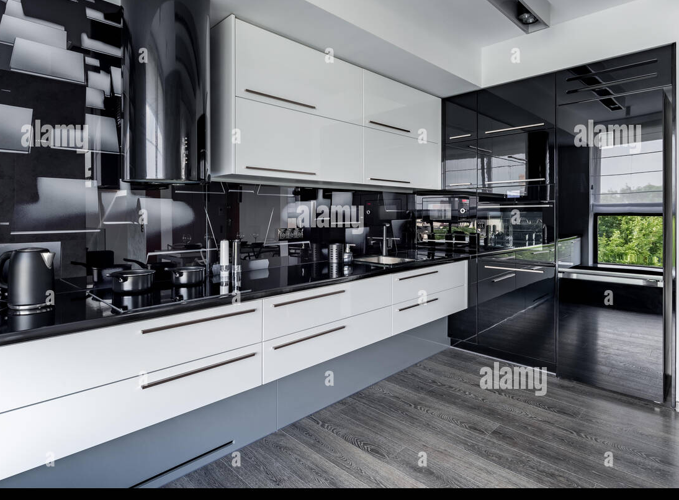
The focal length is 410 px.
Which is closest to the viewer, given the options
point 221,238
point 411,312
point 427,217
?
point 221,238

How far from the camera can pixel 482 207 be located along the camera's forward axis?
12.0 feet

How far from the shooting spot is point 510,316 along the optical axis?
138 inches

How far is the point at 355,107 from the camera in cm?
292

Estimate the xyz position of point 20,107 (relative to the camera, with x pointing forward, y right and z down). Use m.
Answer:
(1.86, -1.47, -0.66)

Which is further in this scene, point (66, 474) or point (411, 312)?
point (411, 312)

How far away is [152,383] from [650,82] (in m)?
3.42

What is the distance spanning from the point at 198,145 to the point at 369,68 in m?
1.58

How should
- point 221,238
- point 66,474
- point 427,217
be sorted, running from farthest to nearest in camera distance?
point 427,217, point 221,238, point 66,474

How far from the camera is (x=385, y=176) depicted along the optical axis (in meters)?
3.21

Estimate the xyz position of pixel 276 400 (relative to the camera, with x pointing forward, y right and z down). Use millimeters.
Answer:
(2392, -366, 872)

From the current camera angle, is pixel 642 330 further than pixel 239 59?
Yes

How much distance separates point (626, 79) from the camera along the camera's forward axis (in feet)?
9.34

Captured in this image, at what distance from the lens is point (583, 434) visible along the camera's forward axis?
237cm

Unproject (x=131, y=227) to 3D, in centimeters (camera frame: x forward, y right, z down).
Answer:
(220, -112, -12)

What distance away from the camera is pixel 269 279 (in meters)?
2.40

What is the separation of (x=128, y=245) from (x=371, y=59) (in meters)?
2.00

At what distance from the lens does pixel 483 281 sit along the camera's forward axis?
3.71 metres

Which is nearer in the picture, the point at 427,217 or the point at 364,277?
the point at 364,277

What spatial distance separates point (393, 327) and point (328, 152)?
130cm

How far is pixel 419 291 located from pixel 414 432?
108cm

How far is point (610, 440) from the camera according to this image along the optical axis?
231 centimetres

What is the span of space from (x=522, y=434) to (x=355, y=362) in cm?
110
